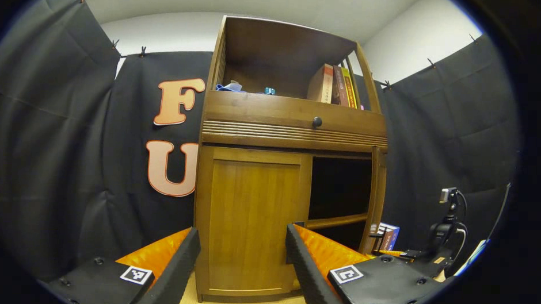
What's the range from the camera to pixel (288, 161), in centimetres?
Looks like 44.6 centimetres.
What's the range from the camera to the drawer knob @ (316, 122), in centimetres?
Looks like 46.1 centimetres.
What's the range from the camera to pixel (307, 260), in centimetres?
Looks like 9.7 centimetres.
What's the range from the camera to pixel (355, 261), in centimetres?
Looks like 8.5 centimetres.
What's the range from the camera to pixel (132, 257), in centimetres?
Looks like 7.0 centimetres.
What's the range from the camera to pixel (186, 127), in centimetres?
Looks like 86.5 centimetres.
